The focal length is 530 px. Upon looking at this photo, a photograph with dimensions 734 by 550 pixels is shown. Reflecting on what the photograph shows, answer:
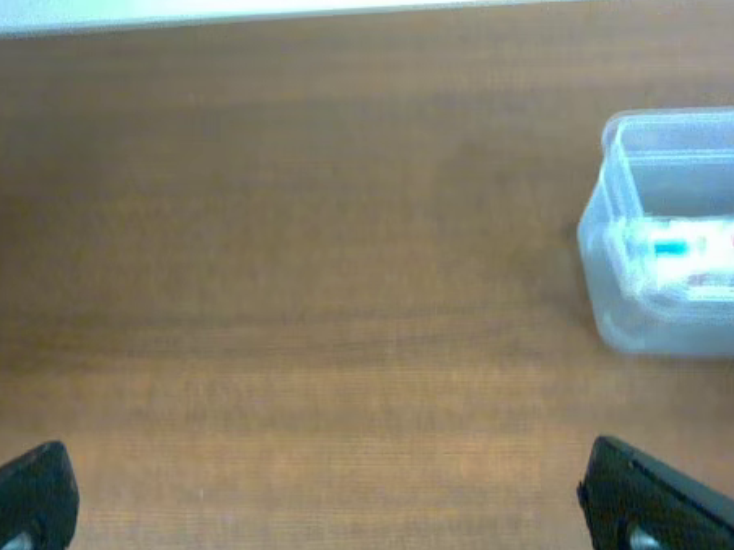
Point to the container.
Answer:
[621,297]

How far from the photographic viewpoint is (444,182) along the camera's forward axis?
45.1 cm

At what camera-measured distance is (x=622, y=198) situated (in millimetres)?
327

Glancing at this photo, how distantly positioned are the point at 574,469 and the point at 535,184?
0.229 m

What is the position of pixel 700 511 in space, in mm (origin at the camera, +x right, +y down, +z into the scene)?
(43, 30, 69)

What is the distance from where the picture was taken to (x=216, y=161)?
471 millimetres

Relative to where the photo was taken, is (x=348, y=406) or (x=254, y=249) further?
(x=254, y=249)

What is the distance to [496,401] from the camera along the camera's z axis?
352 millimetres

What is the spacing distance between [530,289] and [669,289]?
117 millimetres

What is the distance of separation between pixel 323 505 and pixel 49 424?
197 millimetres

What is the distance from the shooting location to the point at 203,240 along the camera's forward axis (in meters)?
0.424

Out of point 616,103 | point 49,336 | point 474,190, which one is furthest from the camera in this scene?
point 616,103

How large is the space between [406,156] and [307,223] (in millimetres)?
110

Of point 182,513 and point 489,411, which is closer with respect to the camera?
point 182,513

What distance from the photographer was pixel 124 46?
1.850ft

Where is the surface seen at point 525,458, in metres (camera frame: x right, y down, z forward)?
(0.098, 0.114, 0.333)

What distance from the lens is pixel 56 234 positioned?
431mm

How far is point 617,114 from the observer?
1.600ft

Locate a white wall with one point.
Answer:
(299, 2)
